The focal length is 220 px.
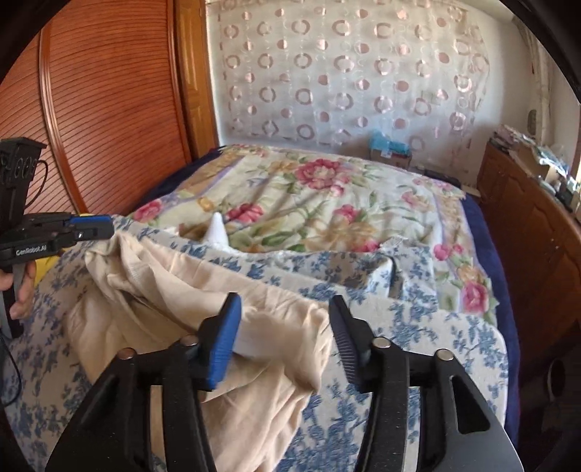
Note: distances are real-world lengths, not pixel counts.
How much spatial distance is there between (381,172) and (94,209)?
1.309m

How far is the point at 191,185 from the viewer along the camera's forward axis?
85.1cm

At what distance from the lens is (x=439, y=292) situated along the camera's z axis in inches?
19.14

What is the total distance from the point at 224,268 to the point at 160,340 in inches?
3.88

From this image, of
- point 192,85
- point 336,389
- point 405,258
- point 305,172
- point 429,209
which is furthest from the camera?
point 192,85

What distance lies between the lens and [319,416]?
0.414ft

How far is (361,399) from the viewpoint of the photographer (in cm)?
13.2

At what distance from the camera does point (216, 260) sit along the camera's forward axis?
25.1cm

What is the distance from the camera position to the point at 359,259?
0.496 m

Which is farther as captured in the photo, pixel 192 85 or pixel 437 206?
pixel 192 85

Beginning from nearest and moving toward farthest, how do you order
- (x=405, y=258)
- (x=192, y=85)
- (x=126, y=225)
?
(x=126, y=225)
(x=405, y=258)
(x=192, y=85)

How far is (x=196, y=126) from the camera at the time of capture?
67.86 inches

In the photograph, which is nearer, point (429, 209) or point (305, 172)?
point (429, 209)

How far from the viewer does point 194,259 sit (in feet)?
0.786

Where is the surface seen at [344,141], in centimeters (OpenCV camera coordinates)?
(48.7, -81.3, 165.6)

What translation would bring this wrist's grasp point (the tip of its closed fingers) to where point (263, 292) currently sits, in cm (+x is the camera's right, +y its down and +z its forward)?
(-1.9, 0.7, 5.7)

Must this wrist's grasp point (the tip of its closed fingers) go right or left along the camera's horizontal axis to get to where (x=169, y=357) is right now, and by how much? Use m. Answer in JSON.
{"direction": "left", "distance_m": 0.042}

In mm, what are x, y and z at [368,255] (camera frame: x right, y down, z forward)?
(194, 33, 491)

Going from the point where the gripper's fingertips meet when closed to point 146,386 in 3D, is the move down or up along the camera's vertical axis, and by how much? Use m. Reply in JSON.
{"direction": "down", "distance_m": 0.018}

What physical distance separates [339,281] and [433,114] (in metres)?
1.594

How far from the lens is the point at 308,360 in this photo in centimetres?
13.2

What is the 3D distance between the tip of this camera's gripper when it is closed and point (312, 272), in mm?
408

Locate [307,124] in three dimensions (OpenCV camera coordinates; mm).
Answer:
(194, -963, 1678)

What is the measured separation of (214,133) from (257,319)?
7.298ft

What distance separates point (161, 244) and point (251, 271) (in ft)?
0.472

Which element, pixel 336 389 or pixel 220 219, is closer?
pixel 336 389

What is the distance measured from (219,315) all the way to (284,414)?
0.087 metres
